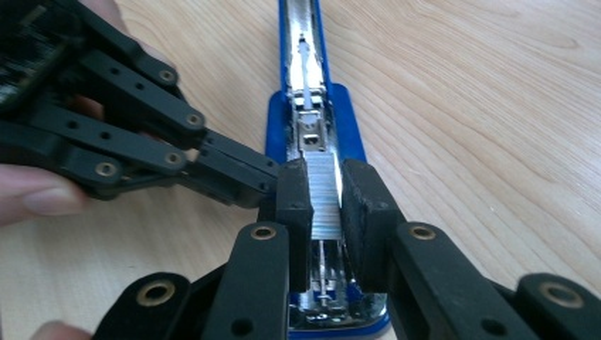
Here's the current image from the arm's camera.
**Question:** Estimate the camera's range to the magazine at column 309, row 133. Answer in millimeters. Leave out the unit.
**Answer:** 135

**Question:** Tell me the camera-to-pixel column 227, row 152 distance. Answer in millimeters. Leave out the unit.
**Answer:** 125

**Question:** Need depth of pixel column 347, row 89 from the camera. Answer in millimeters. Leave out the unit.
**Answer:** 180

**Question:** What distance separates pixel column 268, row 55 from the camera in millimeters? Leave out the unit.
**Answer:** 218

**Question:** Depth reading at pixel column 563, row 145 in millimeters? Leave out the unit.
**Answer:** 159

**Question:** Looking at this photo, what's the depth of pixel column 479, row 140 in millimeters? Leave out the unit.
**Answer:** 166

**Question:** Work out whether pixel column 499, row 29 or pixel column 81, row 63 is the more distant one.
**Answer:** pixel column 499, row 29

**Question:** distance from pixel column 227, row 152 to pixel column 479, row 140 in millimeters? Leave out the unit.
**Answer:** 133

